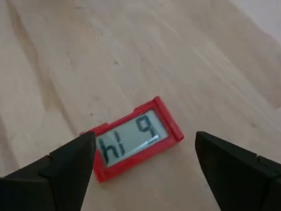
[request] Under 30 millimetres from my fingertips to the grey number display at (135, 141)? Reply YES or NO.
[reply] YES
